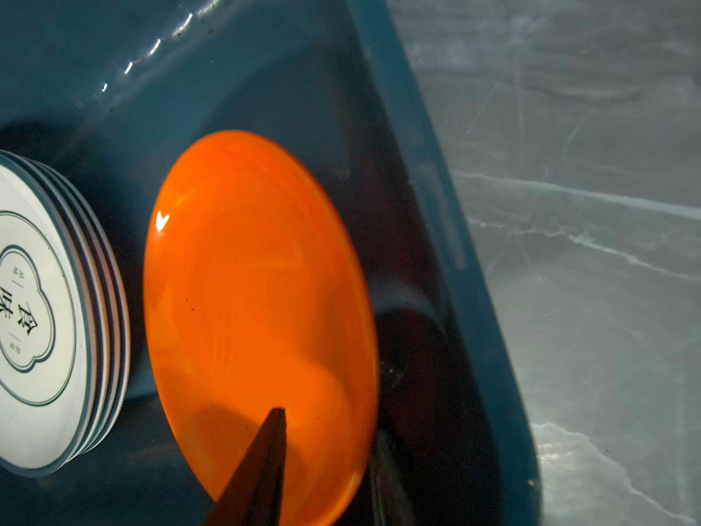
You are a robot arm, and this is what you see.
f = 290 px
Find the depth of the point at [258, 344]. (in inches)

~5.1 in

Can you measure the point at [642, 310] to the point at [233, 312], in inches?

~6.5 in

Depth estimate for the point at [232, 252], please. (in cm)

~12.8 cm

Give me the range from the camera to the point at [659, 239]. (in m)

~0.118 m

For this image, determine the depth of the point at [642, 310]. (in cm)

~12.1 cm

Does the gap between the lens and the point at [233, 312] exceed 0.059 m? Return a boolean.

true

